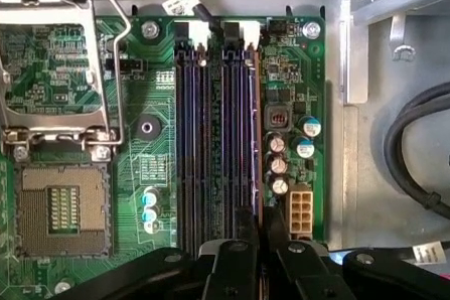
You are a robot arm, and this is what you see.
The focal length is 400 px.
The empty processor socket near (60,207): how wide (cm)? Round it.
4 centimetres
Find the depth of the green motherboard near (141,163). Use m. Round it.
0.18 metres
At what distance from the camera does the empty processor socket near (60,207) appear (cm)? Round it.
18 centimetres
